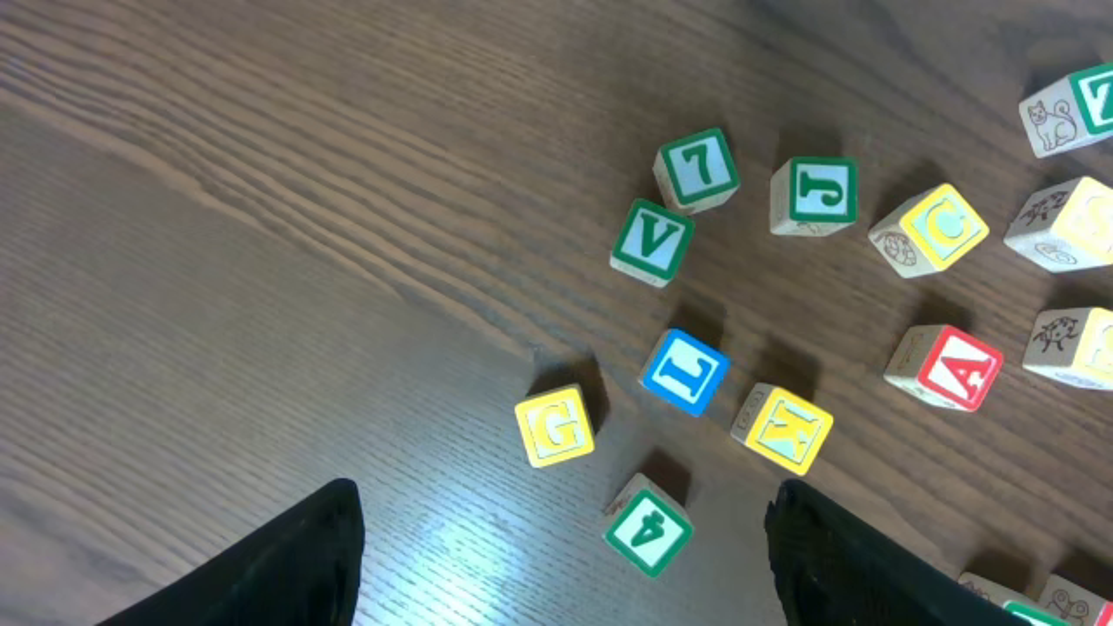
the yellow-faced cube seen at column 553, row 425, width
3.1 cm
What's the camera depth reading for the green-lettered cube seen at column 651, row 246?
A. 25.7 cm
B. 12.2 cm
C. 17.7 cm
A
Not the length, the width: how wide is the green-lettered cube seen at column 651, row 246?
A. 3.0 cm
B. 5.3 cm
C. 9.4 cm
D. 1.7 cm
A
